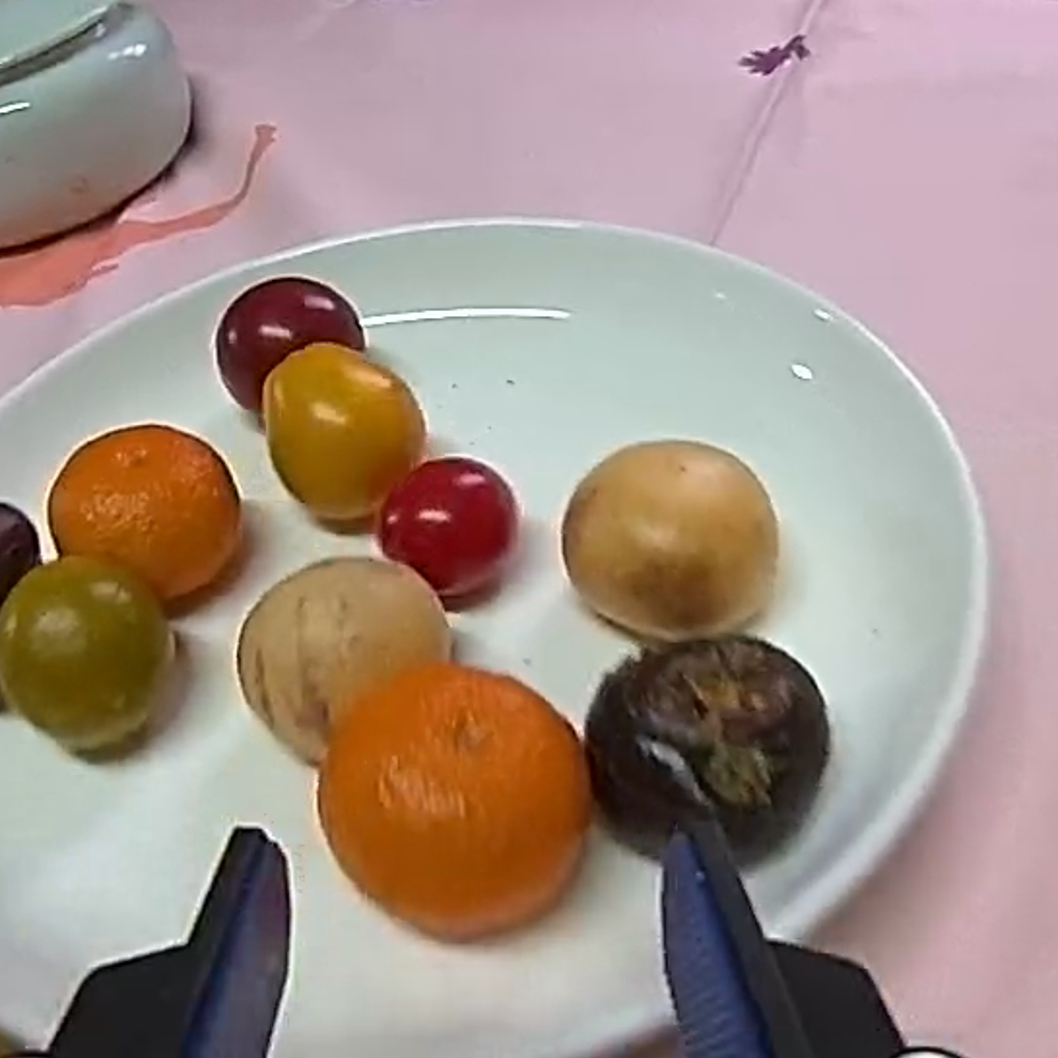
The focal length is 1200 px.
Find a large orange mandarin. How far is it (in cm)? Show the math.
Position in the image: (455, 794)
Endpoints: (318, 766), (588, 838)
Size in the image = sqrt((588 - 318)^2 + (838 - 766)^2) = 279 px
True size: about 4.7 cm
Depth = focal length * true size / size in the image = 1200 * 4.7 / 279 = 20.2 cm
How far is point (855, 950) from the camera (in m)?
0.201
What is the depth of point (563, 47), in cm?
48.2
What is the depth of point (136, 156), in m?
0.451
